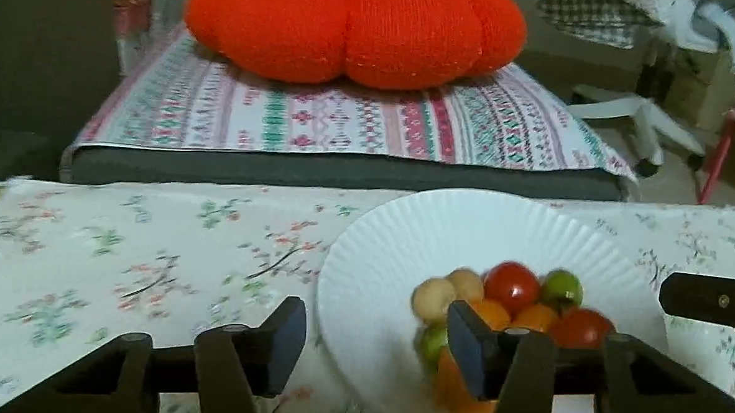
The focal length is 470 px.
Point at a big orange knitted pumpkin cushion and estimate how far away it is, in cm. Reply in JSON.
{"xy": [384, 20], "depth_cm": 36.4}
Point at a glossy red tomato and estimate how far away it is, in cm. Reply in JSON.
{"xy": [512, 286], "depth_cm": 27.1}
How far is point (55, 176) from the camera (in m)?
0.377
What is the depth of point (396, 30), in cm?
36.5
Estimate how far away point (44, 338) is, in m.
0.219
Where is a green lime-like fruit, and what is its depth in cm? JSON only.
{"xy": [561, 289], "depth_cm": 26.8}
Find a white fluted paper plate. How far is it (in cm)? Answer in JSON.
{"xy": [422, 236], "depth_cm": 31.5}
